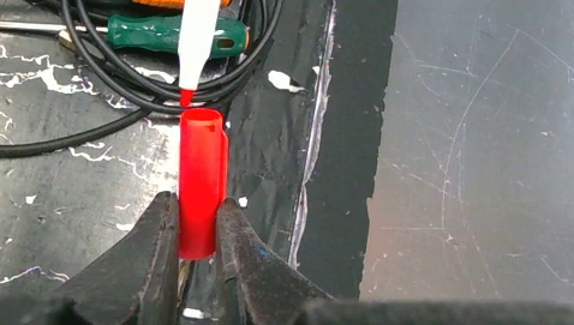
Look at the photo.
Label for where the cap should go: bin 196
**Tell me the distance from the viewpoint to the red marker cap at (x=203, y=173). In cm, please. Digits only.**
13.5

**Which is closer to the camera if you compare the spot at pixel (x=138, y=198) and the spot at pixel (x=510, y=18)?**
spot at pixel (x=138, y=198)

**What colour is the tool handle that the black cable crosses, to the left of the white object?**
That handle is green.

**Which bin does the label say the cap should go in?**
Bin 196

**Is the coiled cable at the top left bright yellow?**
No, the coiled cable is black.

**Which has more distance from the camera: the spot at pixel (x=527, y=277) or the spot at pixel (x=329, y=166)?**
spot at pixel (x=527, y=277)

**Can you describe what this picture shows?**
A gripper's dark jaws hold a red cap near the tip of a white marker-like object, with a coiled cable and screwdriver-like tools on a worn, scratched surface.

